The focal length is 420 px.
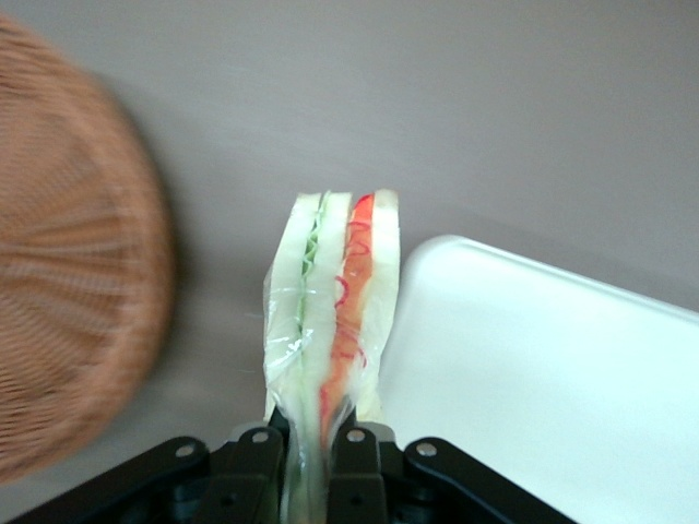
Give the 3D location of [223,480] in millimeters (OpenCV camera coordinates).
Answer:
(-28, 46, 92)

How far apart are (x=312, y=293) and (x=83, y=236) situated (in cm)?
21.7

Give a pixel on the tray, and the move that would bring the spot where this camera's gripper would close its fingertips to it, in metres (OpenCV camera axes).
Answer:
(546, 382), offset (0.161, 0.036, 0.159)

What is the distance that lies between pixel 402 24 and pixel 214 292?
8.90 inches

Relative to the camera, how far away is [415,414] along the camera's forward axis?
322 mm

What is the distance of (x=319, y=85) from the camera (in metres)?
0.288

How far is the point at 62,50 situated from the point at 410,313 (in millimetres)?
294

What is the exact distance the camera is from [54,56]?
0.750ft

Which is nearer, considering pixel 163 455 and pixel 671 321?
pixel 163 455

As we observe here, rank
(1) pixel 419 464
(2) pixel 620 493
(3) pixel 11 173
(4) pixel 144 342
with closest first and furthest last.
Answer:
1. (1) pixel 419 464
2. (4) pixel 144 342
3. (3) pixel 11 173
4. (2) pixel 620 493

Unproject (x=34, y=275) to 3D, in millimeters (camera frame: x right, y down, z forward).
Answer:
(-216, 5, 285)

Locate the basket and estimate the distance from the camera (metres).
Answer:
(76, 273), 0.285 metres

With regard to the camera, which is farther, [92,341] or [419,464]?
[92,341]

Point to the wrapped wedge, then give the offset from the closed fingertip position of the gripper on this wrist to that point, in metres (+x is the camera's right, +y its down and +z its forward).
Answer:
(330,328), offset (0.005, -0.033, -0.024)

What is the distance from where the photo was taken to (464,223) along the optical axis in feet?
1.001

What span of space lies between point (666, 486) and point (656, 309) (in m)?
0.146

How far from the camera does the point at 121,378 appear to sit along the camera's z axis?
0.249 metres

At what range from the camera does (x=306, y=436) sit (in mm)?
124

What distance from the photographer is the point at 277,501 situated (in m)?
0.108

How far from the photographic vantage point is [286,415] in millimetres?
129
